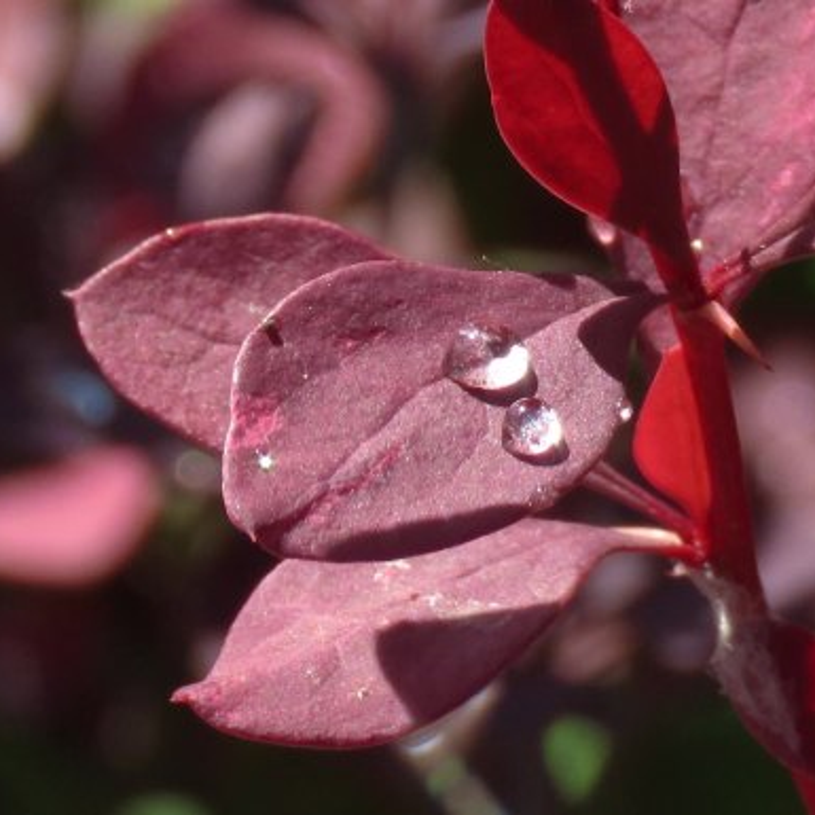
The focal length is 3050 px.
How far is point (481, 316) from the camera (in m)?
0.109
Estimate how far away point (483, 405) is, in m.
0.107
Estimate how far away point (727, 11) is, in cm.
11.5
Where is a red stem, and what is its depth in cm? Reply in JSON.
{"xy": [638, 500], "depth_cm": 12.2}
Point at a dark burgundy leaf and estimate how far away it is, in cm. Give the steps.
Pixel: (390, 634)
Edges: (178, 701), (640, 540)
Size in pixels = sqrt((640 - 178)^2 + (701 - 540)^2) = 489 px
True size ≈ 1.9 cm
Distance from the camera = focal length * true size / size in pixels = 3050 * 1.9 / 489 = 11.9 cm
